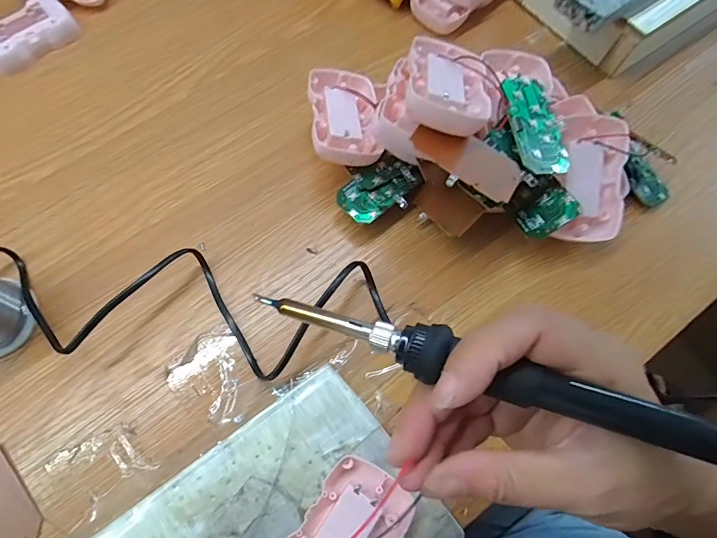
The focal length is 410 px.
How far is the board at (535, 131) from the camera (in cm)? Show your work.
Opposite edges: (520, 75), (548, 175)
Real size ~ 7.1 cm
Size in pixels = sqrt((548 - 520)**2 + (175 - 75)**2) = 104 px
Depth = focal length * real size / size in pixels = 410 * 7.1 / 104 = 28.0 cm
